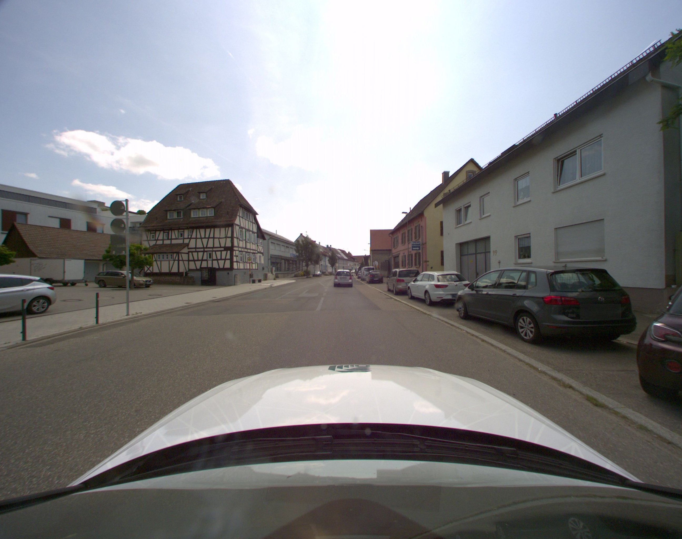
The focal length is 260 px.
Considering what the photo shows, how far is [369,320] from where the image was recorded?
757 cm

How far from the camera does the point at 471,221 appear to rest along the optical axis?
17.3 m

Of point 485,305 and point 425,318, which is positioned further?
point 425,318

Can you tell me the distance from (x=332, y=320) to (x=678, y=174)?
34.7 feet

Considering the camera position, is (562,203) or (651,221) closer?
(651,221)

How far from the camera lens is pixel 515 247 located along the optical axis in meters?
13.1

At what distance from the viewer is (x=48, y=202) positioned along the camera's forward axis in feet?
125

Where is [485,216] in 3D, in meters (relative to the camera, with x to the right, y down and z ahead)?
(8.58, -3.09, 15.68)

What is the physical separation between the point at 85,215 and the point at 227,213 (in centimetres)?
3118

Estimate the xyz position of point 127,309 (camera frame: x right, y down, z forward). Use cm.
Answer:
(-918, 172, 1074)

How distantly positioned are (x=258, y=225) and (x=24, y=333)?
2922cm

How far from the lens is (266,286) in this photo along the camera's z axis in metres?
26.9

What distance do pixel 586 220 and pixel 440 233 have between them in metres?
17.6

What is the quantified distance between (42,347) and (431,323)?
9.07 meters

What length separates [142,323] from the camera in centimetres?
785

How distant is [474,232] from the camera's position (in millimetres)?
16991

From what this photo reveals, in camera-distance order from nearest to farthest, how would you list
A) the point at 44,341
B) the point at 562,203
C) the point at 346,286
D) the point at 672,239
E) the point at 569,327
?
the point at 569,327 < the point at 44,341 < the point at 672,239 < the point at 562,203 < the point at 346,286

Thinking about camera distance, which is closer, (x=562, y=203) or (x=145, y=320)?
(x=145, y=320)

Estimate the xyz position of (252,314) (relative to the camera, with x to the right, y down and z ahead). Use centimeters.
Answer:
(-327, 162, 898)

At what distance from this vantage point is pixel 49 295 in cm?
969

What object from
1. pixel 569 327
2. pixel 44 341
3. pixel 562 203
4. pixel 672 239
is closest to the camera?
pixel 569 327

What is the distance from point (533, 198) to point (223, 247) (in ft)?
87.6

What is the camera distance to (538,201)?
11.5 metres
